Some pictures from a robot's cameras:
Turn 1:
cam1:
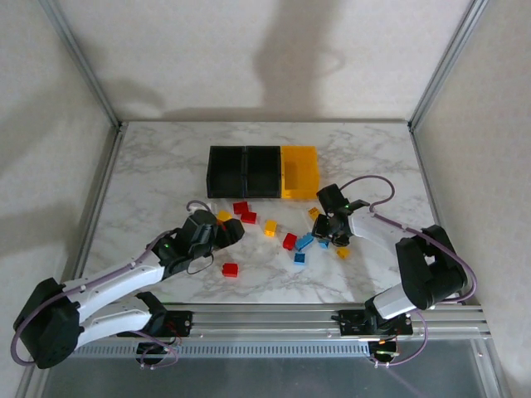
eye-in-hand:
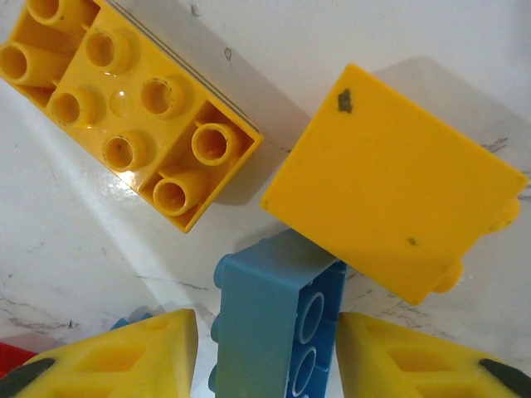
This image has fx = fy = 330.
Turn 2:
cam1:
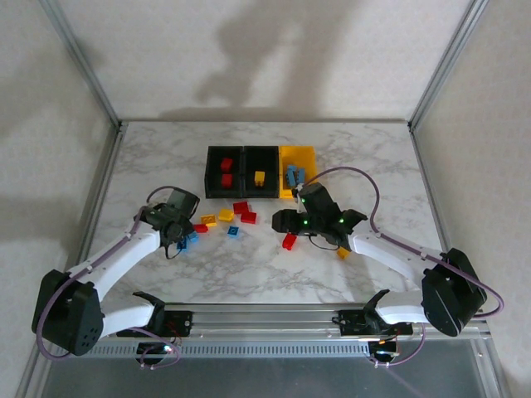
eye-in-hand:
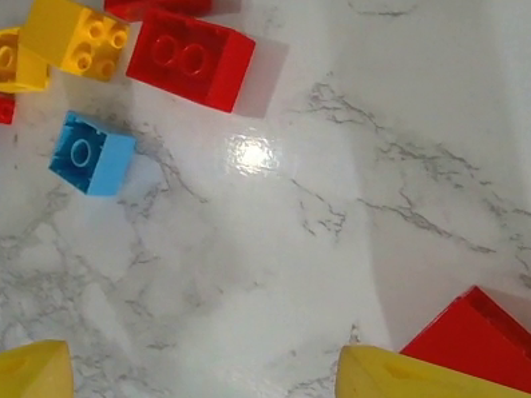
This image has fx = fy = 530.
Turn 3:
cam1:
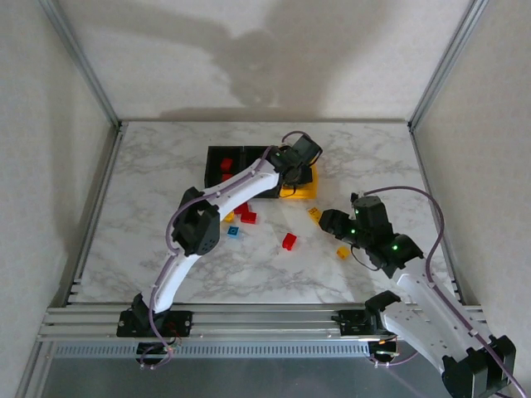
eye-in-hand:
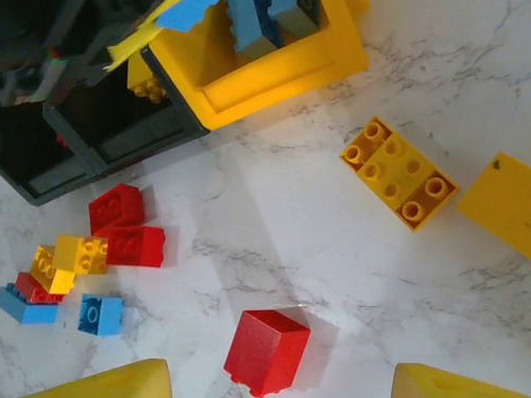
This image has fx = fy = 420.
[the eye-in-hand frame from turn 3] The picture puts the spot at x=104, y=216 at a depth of 14.4 inches.
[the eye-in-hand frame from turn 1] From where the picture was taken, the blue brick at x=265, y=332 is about 2.7 inches away.
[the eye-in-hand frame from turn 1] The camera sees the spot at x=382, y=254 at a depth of 2.5 inches.
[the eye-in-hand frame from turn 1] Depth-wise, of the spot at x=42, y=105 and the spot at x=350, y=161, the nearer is the spot at x=350, y=161.
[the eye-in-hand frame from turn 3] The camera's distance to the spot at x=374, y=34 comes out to 10.5 inches.
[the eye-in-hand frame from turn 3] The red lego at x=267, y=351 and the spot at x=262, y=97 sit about 6.1 inches from each other.
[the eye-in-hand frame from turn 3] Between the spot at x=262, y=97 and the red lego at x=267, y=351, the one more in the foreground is the red lego at x=267, y=351.
